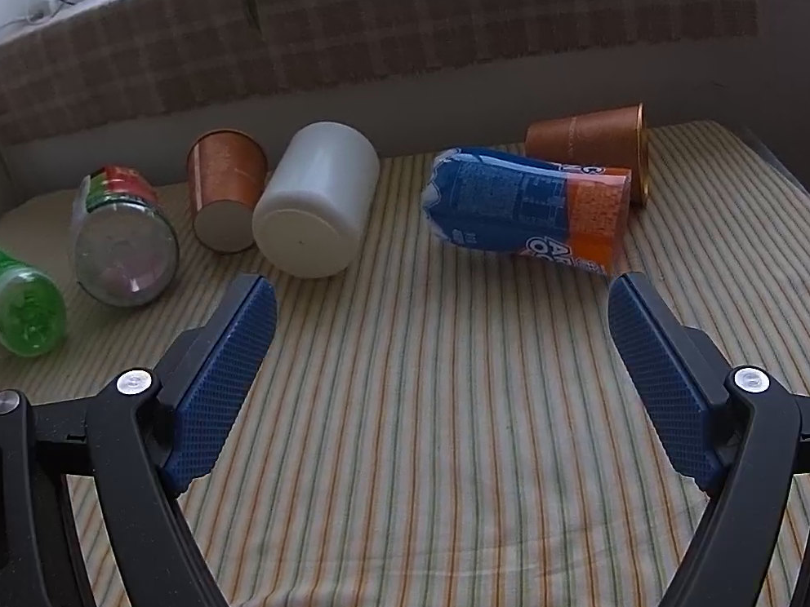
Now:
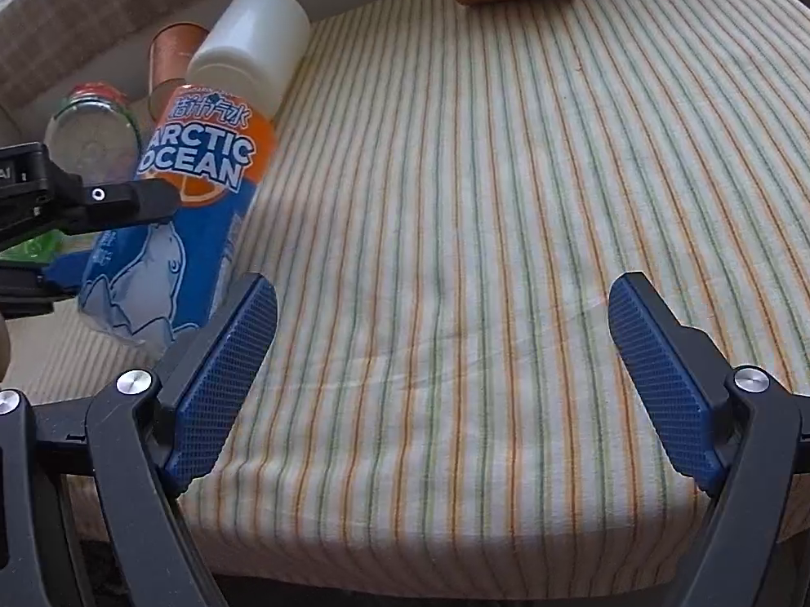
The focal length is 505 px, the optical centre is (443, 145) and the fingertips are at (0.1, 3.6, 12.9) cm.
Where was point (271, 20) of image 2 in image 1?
[347, 165]
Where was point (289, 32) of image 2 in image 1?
[365, 179]
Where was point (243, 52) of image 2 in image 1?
[326, 202]
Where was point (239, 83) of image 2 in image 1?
[319, 234]
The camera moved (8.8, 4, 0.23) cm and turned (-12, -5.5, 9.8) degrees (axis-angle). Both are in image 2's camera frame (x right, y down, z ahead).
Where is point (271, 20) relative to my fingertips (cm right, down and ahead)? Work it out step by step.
Match in image 1: (347, 165)
Lens distortion: too large to triangulate
Depth ≈ 32.8 cm
Right of the camera ≈ -11.9 cm
Down from the camera ≈ -8.6 cm
From the fingertips = (right, down, depth) - fingertips = (-11.9, -8.6, 32.8) - (0.1, 3.6, 12.9) = (-12.0, -12.2, 19.9) cm
Would closing now pinch that exact spot? no
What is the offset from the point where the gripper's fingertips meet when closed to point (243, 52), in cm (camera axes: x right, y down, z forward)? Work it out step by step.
Match in image 1: (326, 202)
Lens distortion: too large to triangulate
Depth ≈ 29.5 cm
Right of the camera ≈ -12.5 cm
Down from the camera ≈ -5.8 cm
From the fingertips = (right, down, depth) - fingertips = (-12.5, -5.8, 29.5) - (0.1, 3.6, 12.9) = (-12.6, -9.4, 16.6) cm
Would closing now pinch that exact spot? no
